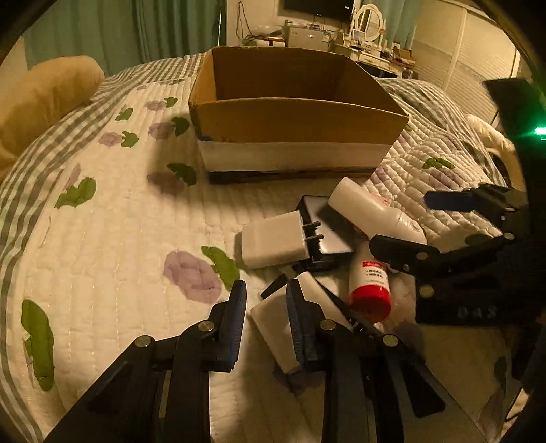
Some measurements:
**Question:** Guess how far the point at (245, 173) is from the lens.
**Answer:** 21.5 centimeters

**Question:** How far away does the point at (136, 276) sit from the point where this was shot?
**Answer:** 11.1 centimeters

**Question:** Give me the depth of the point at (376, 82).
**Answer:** 19.3 centimeters

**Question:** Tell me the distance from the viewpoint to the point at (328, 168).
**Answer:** 22.5 centimeters

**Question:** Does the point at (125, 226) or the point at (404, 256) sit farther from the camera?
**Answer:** The point at (125, 226)

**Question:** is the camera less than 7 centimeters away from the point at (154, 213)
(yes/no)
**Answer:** No

